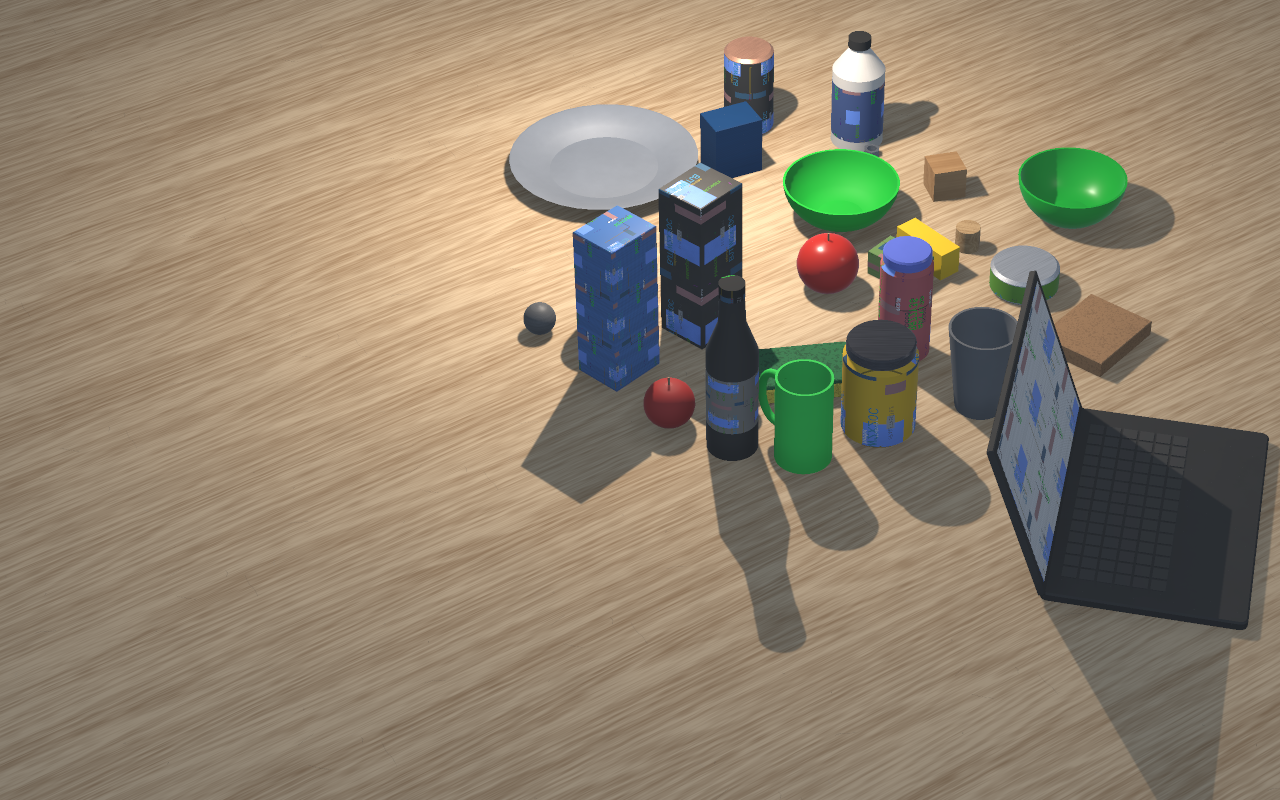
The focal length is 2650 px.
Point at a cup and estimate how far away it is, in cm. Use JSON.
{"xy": [979, 359], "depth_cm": 301.0}
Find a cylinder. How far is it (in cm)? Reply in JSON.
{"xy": [968, 236], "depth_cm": 331.6}
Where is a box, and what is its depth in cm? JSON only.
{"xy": [1100, 334], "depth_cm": 316.5}
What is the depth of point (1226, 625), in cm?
279.6
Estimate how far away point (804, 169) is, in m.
3.421
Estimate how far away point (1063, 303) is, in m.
3.249
